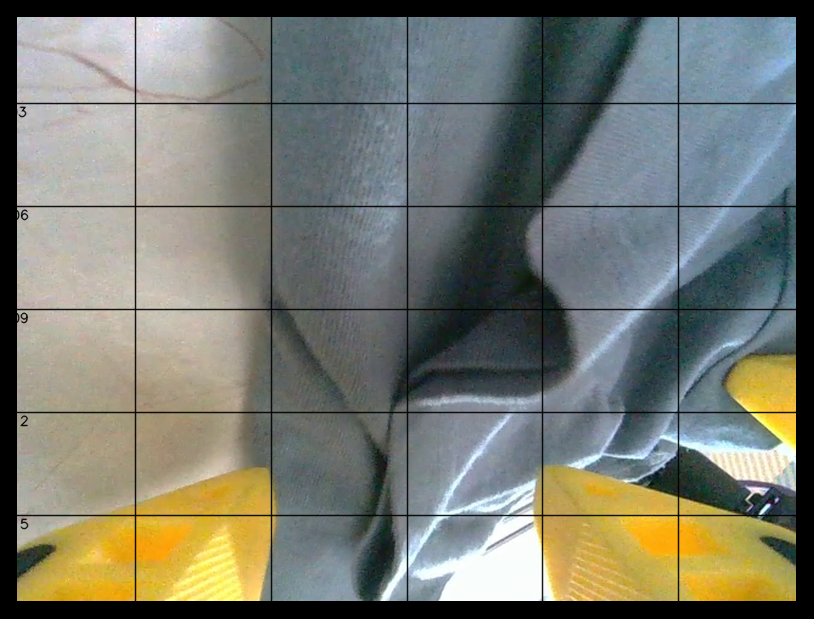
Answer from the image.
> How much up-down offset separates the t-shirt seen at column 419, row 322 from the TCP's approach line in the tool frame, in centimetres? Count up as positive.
3.4
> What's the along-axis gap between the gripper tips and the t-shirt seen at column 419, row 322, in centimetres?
0.6
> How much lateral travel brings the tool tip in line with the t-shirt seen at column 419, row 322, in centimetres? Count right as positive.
0.3
